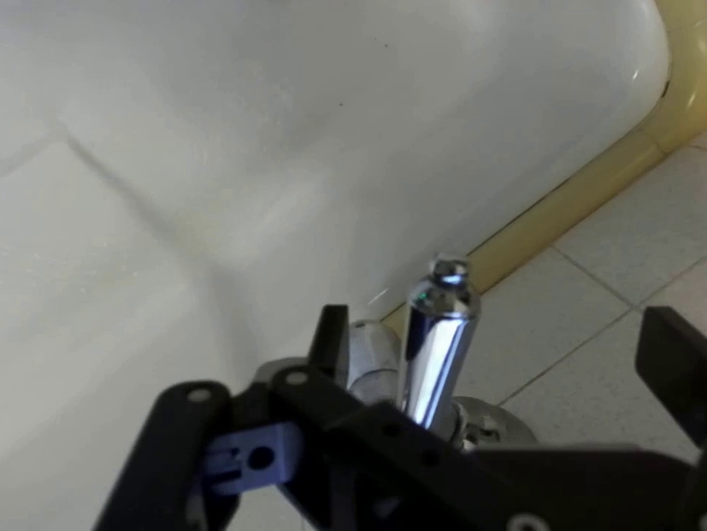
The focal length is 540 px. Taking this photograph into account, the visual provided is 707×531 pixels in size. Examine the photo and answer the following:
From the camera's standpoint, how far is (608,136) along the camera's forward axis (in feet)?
1.179

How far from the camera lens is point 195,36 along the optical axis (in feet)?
1.427

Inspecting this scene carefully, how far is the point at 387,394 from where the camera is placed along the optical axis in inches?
7.40

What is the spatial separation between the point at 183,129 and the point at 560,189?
1.000 feet

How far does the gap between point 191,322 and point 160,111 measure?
0.190 m

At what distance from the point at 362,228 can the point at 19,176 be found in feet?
0.927

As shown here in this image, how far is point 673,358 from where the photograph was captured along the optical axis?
0.135 meters

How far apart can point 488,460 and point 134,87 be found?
0.441m

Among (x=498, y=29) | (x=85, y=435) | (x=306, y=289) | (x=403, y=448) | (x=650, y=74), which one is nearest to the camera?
(x=403, y=448)

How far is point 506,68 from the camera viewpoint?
1.474 ft

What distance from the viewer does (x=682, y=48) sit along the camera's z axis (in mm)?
328

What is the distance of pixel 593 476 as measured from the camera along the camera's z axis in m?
0.087

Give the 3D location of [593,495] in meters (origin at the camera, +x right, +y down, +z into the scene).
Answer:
(0.038, 0.036, 0.083)

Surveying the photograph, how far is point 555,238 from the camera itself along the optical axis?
351 millimetres

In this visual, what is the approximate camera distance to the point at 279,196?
489 millimetres

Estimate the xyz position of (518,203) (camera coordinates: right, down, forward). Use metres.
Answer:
(0.115, -0.044, 0.371)

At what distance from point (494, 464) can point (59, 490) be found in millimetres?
609

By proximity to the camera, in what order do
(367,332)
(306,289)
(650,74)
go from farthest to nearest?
1. (306,289)
2. (650,74)
3. (367,332)

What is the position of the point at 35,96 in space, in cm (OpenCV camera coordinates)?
(-24.4, -13.1, 43.6)

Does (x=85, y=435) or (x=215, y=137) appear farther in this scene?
(x=85, y=435)

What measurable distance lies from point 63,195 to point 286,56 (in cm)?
21.8

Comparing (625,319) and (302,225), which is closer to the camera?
(625,319)

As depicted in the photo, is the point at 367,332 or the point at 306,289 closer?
the point at 367,332
